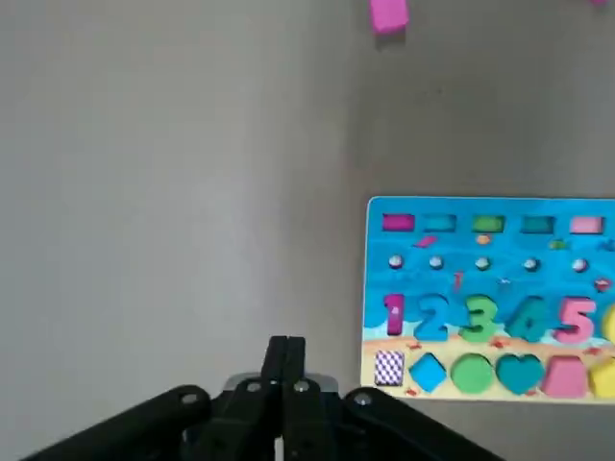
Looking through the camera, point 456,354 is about 31.9 cm away.
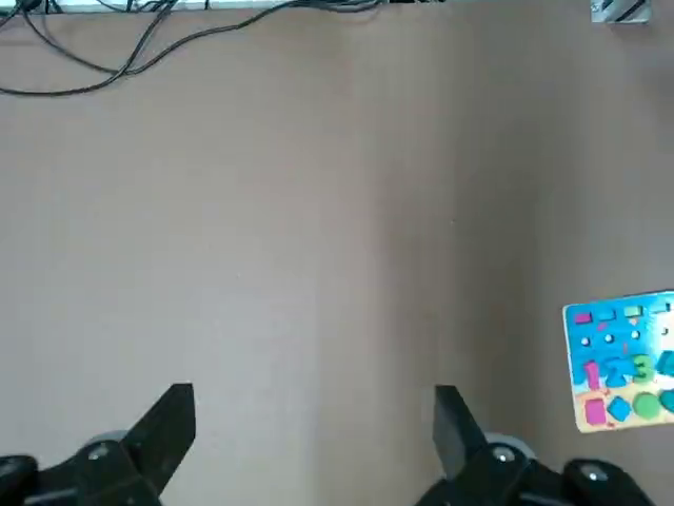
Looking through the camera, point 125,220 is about 56.0 cm away.
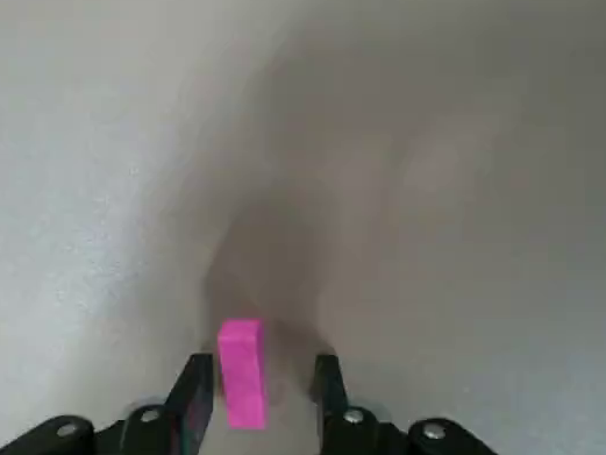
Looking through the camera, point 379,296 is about 15.1 cm away.
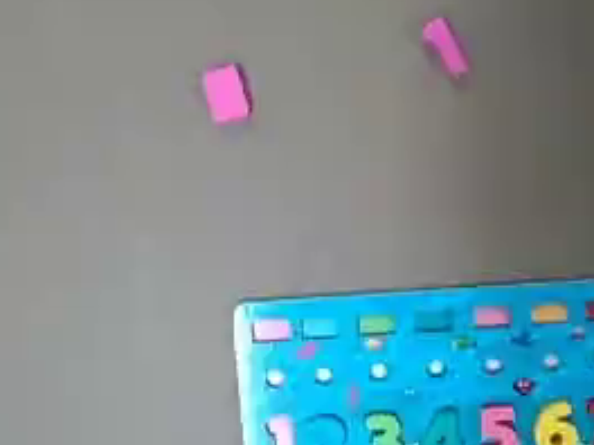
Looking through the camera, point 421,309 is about 58.2 cm away.
